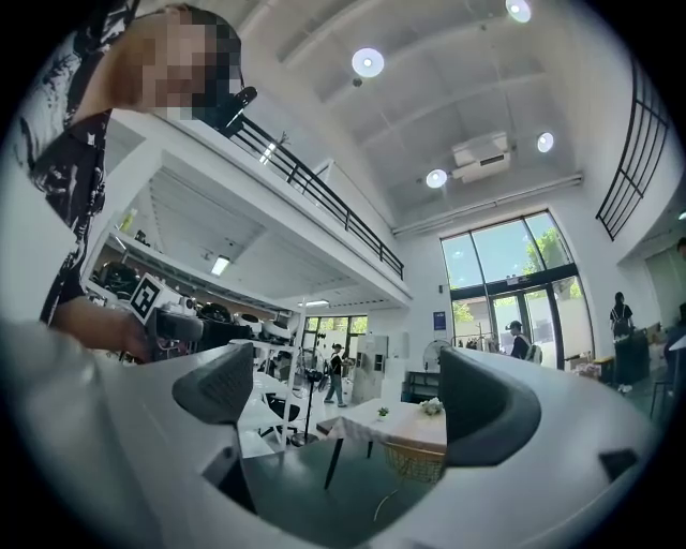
Query: What's the distance to pixel (346, 142) from the camera position? In cm, please. A rough figure will do. Write numbers in words.
Result: two hundred fifty-five centimetres
Query: Find which of pixel (221, 358) and pixel (474, 160) lies farther from the camera.
Result: pixel (474, 160)
Query: Is the gap between the camera and pixel (342, 175) smaller than 100 centimetres? Reply YES or NO.
Result: NO
